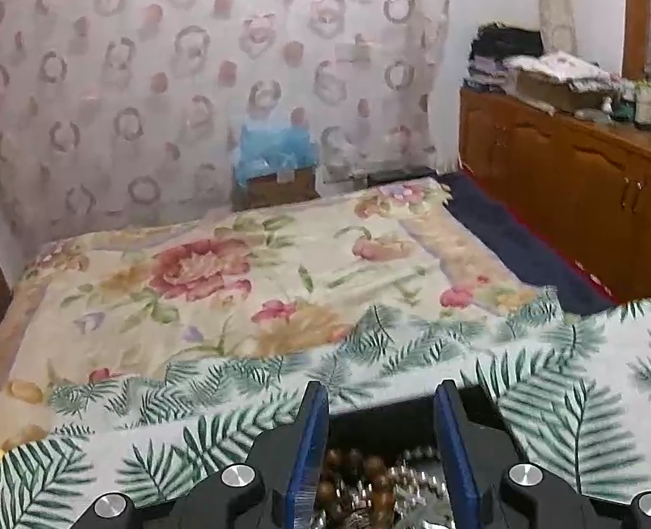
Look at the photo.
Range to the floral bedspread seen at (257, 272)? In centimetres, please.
104.8 centimetres
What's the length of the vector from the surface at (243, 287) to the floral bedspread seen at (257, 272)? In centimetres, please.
6.7 centimetres
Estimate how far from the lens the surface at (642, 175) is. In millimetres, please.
1121 millimetres
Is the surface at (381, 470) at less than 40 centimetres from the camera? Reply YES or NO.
YES
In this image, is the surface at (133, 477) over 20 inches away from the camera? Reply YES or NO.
NO
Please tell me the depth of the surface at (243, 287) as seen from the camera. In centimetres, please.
99.5 centimetres
